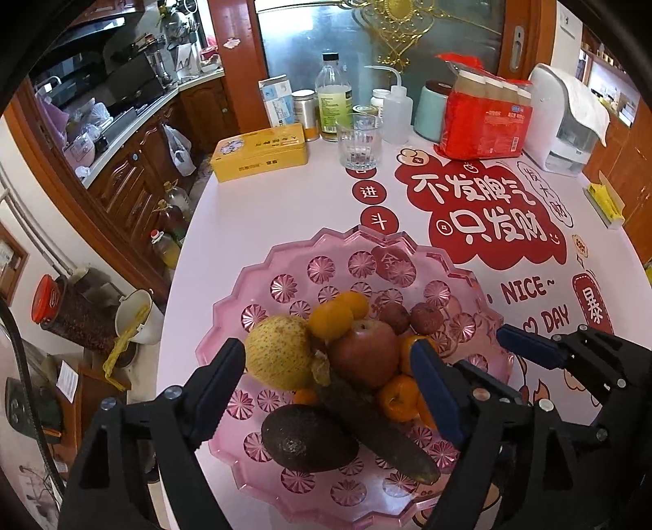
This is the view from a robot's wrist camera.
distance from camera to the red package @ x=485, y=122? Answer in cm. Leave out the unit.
35.2
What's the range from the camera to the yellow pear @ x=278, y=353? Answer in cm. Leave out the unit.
17.4
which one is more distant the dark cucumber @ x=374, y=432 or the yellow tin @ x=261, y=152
yellow tin
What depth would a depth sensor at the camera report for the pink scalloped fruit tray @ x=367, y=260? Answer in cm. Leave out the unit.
26.0
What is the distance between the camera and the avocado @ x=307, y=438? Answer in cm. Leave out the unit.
15.0
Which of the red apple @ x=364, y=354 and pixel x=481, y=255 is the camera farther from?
pixel x=481, y=255
